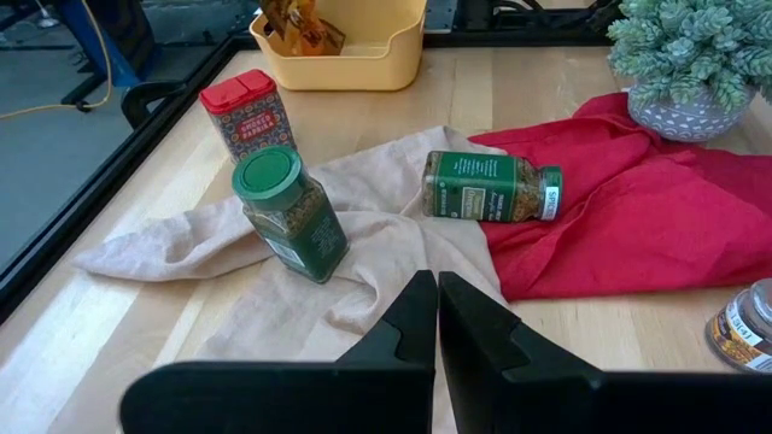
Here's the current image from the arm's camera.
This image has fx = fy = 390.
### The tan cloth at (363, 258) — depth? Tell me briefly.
Somewhere near 277 millimetres.

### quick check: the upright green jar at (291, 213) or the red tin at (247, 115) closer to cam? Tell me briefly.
Should be the upright green jar.

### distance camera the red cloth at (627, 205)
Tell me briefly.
Somewhere near 293 millimetres.

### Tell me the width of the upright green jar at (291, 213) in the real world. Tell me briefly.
It's about 54 millimetres across.

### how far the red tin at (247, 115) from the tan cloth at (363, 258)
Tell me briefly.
It comes to 197 millimetres.

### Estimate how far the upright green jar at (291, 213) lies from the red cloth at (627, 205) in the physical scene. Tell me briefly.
Somewhere around 246 millimetres.

